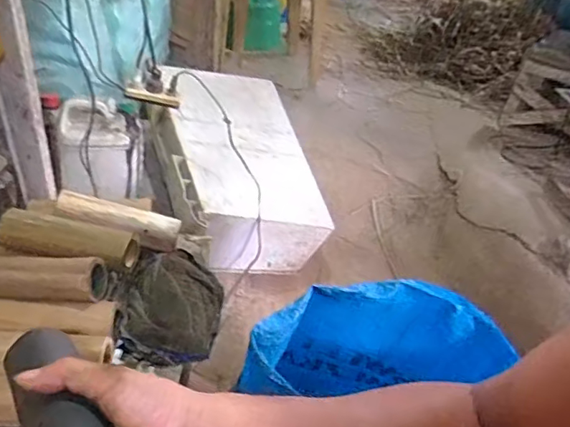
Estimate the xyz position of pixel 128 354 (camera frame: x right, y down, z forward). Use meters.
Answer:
(-0.187, 0.169, 0.627)

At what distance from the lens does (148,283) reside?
2.309 feet

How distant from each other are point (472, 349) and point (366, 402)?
0.388 metres

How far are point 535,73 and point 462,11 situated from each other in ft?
1.752

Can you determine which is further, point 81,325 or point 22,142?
point 22,142

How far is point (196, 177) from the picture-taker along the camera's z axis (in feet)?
3.586

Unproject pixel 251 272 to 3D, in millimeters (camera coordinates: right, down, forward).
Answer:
(-82, 143, 1274)

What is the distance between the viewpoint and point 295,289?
1311 millimetres

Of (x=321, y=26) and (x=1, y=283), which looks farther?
(x=321, y=26)

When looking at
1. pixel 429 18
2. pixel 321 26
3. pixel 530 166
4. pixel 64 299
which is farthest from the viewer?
pixel 321 26

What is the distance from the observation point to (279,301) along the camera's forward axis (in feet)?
4.201

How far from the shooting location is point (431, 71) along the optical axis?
2056mm

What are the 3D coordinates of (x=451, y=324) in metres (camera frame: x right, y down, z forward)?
(0.216, 0.144, 0.700)

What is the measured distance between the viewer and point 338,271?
138.0 centimetres

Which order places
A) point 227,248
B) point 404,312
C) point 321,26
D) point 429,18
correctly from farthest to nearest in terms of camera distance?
1. point 321,26
2. point 429,18
3. point 227,248
4. point 404,312

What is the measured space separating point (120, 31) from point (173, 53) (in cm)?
46.1

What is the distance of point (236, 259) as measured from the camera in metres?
1.178

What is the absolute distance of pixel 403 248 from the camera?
1.402 meters

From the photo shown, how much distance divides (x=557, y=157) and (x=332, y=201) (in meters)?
0.655

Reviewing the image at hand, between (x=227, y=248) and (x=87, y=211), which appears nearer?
(x=87, y=211)

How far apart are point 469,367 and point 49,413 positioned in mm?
578

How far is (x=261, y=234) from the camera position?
1.144 metres

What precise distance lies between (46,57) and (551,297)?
4.332ft
